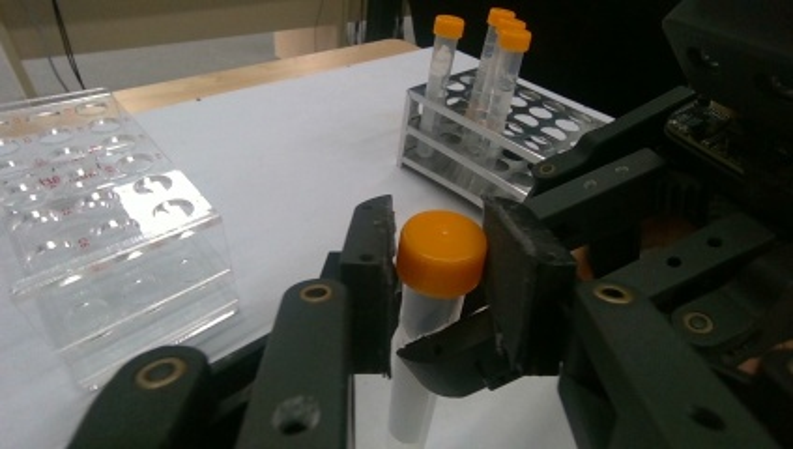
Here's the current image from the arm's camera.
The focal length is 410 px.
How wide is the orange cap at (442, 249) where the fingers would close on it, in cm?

Around 2 centimeters across.

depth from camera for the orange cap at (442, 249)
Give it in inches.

4 inches.

